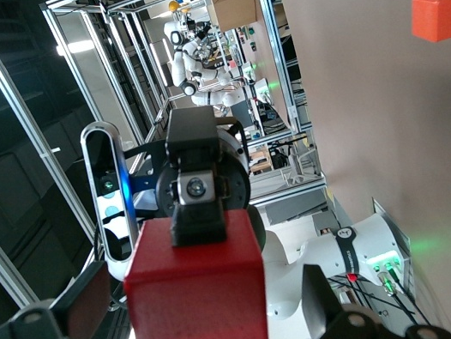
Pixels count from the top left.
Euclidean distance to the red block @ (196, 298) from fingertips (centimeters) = 3.8
